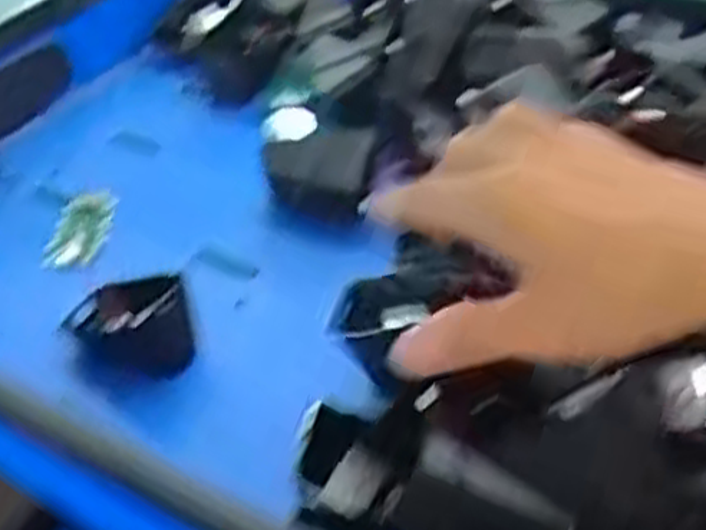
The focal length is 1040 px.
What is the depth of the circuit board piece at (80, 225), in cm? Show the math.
Edges: (100, 189), (62, 269)
Physical size ~ 5.3 cm
Size in the image = sqrt((100 - 62)**2 + (269 - 189)**2) = 89 px
Distance = focal length * physical size / size in the image = 1040 * 5.3 / 89 = 61.9 cm
